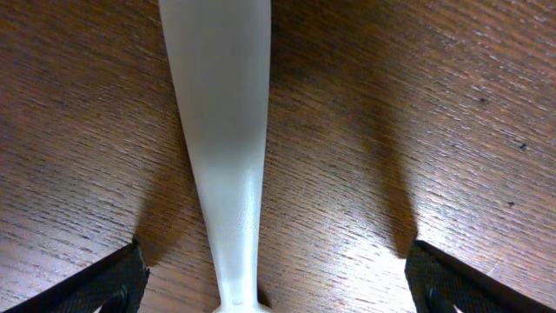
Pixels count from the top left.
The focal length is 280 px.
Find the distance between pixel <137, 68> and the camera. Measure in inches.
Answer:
2.7 inches
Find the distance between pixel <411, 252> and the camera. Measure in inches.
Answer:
3.7 inches
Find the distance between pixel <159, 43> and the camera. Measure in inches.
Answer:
2.6 inches
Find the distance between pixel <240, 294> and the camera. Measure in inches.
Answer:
4.0 inches
